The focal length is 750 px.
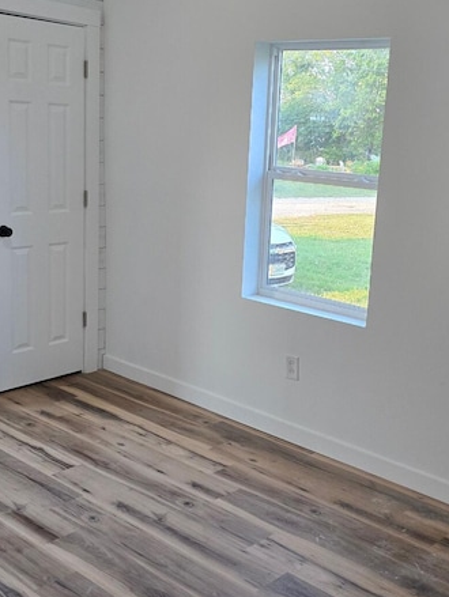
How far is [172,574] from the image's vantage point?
8.67 feet

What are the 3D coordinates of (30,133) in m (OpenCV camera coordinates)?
(-1.06, -0.90, 4.05)

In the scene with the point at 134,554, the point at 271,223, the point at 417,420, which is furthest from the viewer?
the point at 271,223

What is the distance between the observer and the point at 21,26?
3.89 metres

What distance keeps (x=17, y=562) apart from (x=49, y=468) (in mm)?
720

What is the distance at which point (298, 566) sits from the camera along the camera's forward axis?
2730 mm

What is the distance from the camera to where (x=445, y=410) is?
10.4ft

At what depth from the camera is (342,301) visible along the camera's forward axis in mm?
3637

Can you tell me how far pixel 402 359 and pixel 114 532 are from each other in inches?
55.2

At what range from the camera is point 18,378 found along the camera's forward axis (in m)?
4.28

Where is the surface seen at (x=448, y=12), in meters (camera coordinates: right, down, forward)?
(0.90, -1.15, 2.94)

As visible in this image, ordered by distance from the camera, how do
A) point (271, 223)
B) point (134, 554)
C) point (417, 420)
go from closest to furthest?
point (134, 554)
point (417, 420)
point (271, 223)

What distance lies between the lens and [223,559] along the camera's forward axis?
2750 mm

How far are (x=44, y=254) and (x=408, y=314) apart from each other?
2.12 meters

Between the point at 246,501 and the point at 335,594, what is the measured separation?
2.18 ft

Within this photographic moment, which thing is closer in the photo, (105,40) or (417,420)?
(417,420)

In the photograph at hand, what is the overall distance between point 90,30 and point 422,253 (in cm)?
236

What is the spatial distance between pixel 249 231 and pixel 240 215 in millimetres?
97

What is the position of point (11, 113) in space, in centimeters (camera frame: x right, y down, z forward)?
(-113, -98, 394)

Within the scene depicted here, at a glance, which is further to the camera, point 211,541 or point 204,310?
point 204,310

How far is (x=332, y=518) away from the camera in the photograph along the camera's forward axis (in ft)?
10.0

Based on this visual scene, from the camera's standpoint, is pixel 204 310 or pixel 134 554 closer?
pixel 134 554

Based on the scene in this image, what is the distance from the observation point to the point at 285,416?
377 cm
